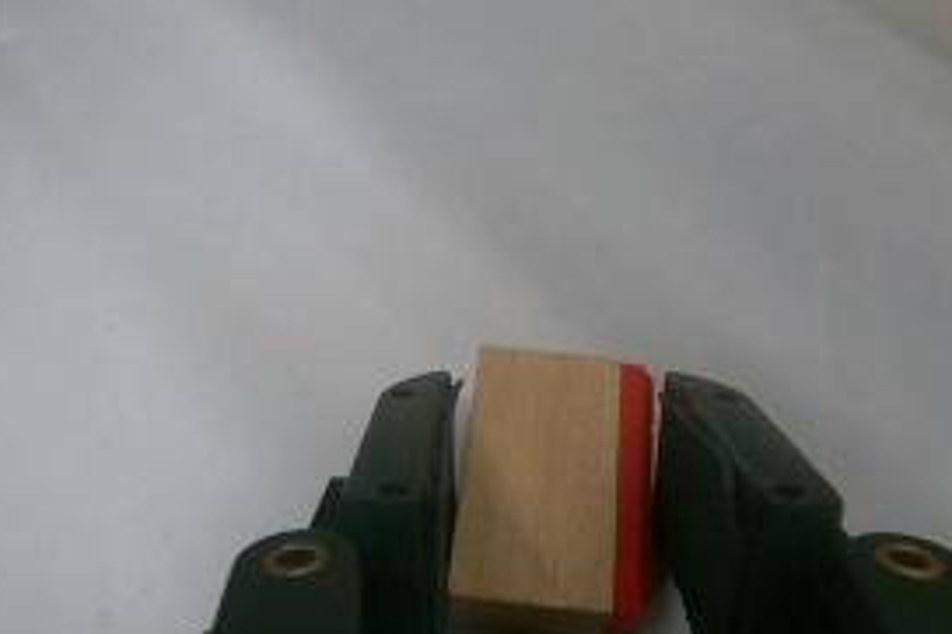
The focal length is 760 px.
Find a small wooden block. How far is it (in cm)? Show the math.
Pixel: (551, 565)
Edge pixels: (463, 485), (647, 505)
Size in the image = √((647 - 463)² + (505 - 485)²) = 185 px
Physical size ≈ 2.1 cm
Depth = focal length · physical size / size in the image = 760 · 2.1 / 185 = 8.6 cm
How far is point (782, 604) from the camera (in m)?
0.069
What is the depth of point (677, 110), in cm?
14.8
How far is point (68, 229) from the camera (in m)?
0.132
